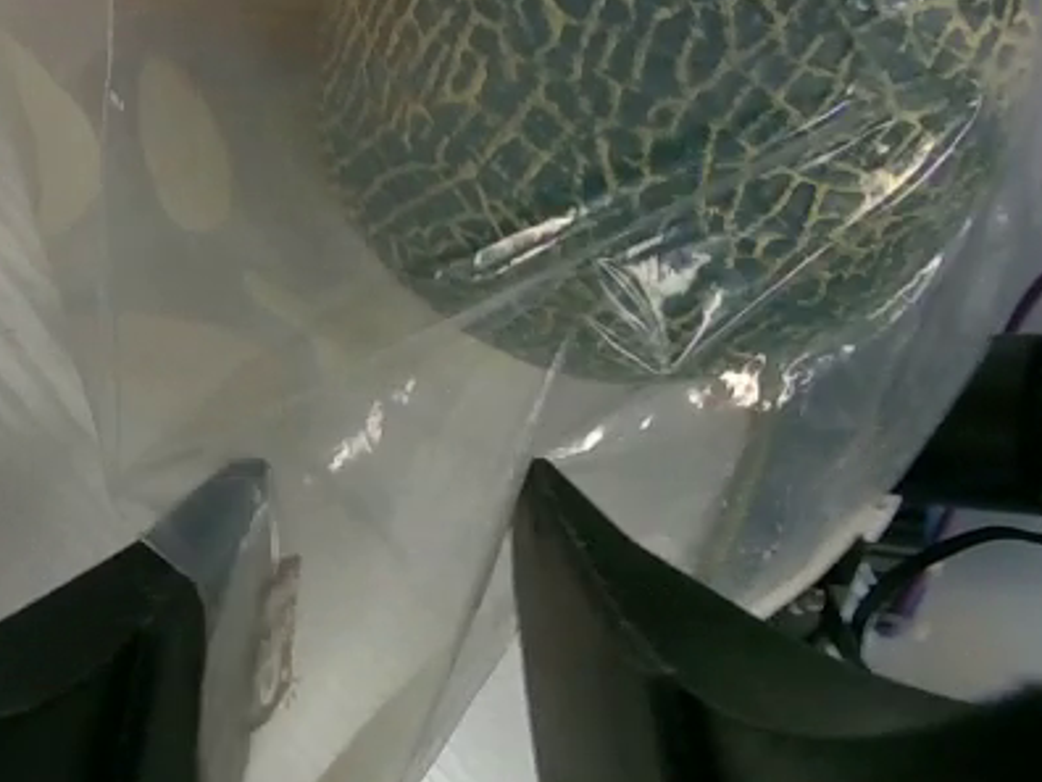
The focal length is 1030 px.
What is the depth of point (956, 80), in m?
0.132
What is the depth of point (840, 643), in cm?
38.2
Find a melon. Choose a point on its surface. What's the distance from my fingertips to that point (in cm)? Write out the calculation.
Where the fingertips would meet: at (385, 487), depth ≈ 14.9 cm
Melon: at (682, 14), depth ≈ 13.0 cm
Ahead = object depth - fingertip depth = 13.0 - 14.9 = -1.9 cm
Right of the fingertips ≈ 3.7 cm
Down from the fingertips ≈ -6.2 cm
Total distance = √(ahead² + right² + down²) = √((-1.9)² + 3.7² + (-6.2)²) = 7.5 cm
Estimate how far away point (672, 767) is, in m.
0.073
